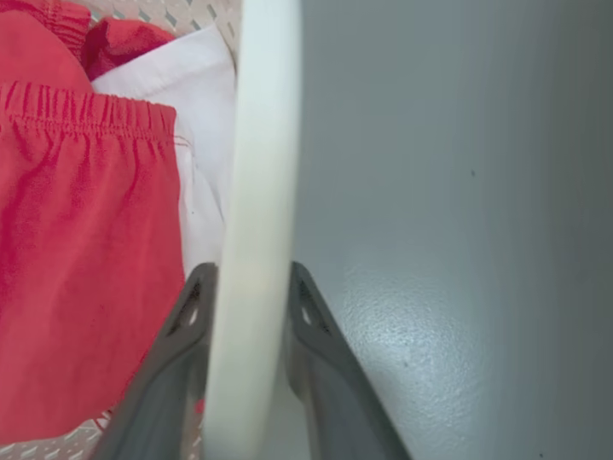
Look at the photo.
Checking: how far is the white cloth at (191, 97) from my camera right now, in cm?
16.4 centimetres
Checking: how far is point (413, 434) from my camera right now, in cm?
20.6 centimetres
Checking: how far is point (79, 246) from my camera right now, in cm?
13.8 centimetres
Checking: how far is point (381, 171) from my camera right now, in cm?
23.0 centimetres
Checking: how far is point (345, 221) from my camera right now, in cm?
22.5 centimetres
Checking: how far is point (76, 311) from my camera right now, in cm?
13.8 centimetres
